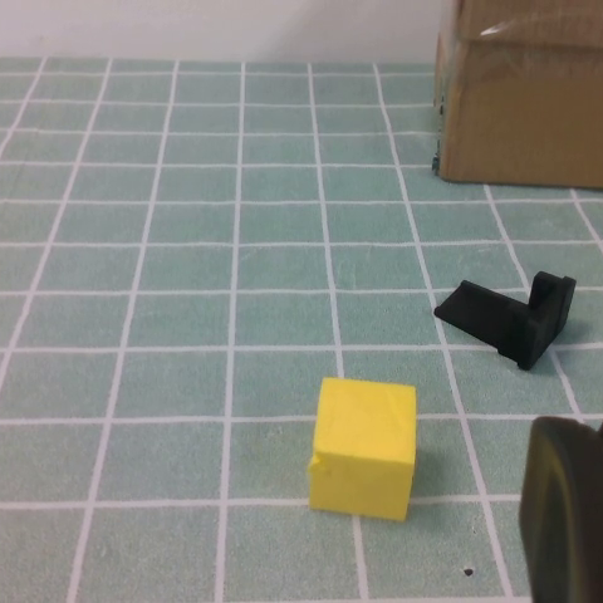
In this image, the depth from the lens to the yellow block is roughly 25.5 cm.
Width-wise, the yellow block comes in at 3.5 cm.
